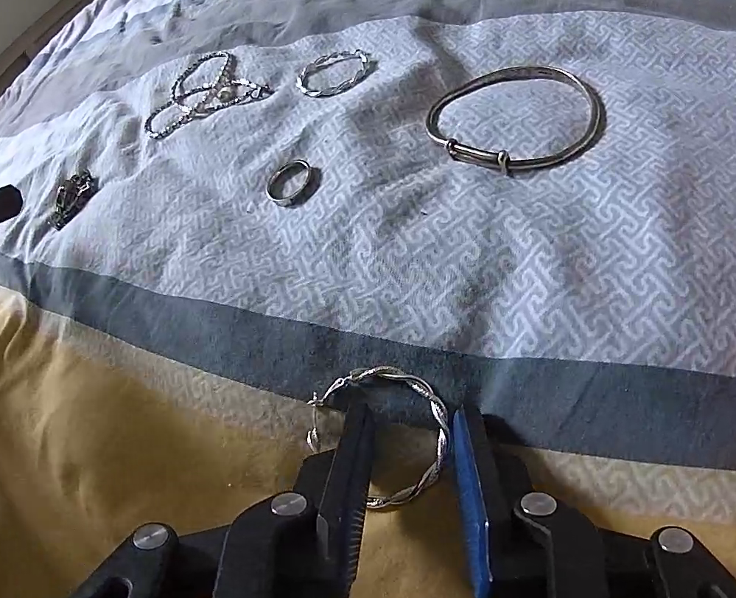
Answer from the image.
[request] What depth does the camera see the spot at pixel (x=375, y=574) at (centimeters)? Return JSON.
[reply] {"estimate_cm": 9.6}
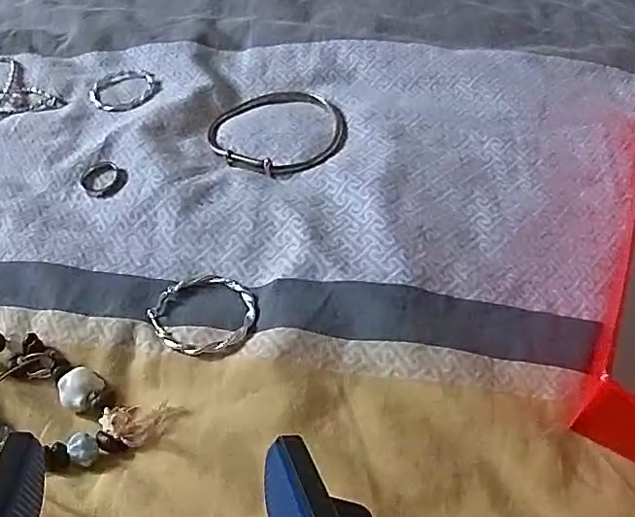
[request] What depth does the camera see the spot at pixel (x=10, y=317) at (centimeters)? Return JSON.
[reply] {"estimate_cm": 22.8}
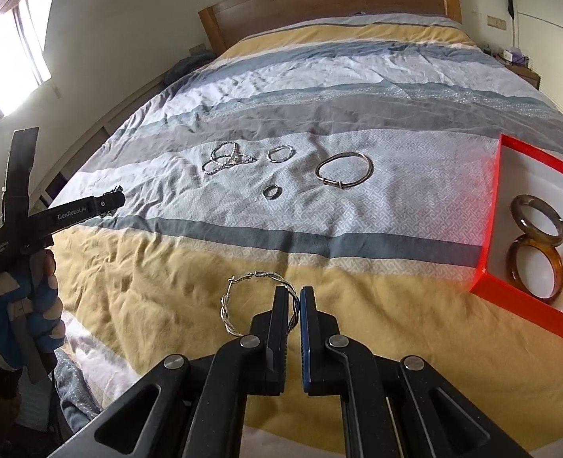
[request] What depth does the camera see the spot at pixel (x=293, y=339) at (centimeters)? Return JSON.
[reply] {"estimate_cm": 18.0}
